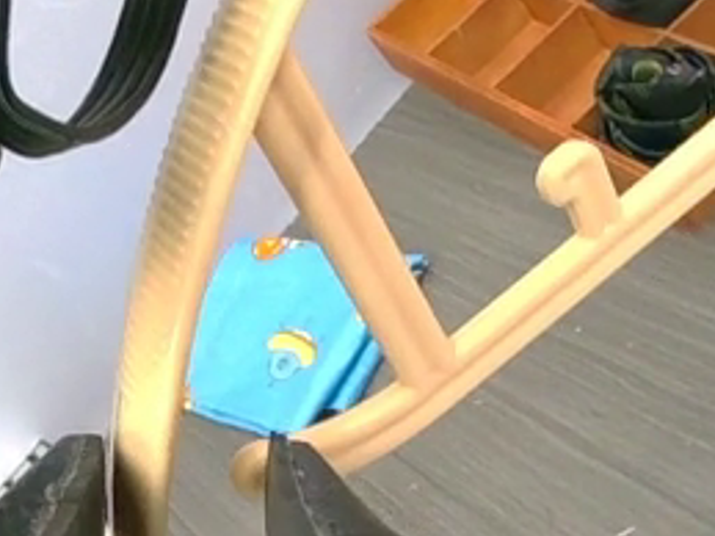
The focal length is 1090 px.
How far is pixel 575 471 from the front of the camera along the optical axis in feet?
2.01

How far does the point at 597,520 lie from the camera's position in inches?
23.11

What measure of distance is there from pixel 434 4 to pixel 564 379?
14.74 inches

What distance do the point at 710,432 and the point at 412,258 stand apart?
249mm

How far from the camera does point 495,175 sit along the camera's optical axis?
791 mm

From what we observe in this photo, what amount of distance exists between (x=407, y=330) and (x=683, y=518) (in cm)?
46.5

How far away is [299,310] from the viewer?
79.1cm

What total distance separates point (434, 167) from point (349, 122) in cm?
12.4

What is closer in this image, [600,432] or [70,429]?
[600,432]

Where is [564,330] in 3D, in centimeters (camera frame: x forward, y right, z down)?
(67.5, 12.2, 3.8)

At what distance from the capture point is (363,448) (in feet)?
0.48

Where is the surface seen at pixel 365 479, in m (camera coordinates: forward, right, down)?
(0.686, 0.004, 0.133)

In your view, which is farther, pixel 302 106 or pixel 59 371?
pixel 59 371

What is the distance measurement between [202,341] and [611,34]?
363 mm

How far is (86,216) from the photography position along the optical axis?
847 mm

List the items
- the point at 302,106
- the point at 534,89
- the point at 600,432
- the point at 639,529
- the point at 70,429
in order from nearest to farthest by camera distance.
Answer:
the point at 302,106
the point at 639,529
the point at 600,432
the point at 534,89
the point at 70,429

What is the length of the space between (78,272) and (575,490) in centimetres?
44.3

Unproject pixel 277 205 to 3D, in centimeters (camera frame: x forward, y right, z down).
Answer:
(90.7, -6.8, -5.1)

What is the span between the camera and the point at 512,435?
25.53 inches

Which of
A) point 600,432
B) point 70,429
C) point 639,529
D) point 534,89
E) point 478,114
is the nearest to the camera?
point 639,529

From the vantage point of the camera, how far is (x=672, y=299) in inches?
25.52

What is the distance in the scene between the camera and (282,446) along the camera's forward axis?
13.9cm
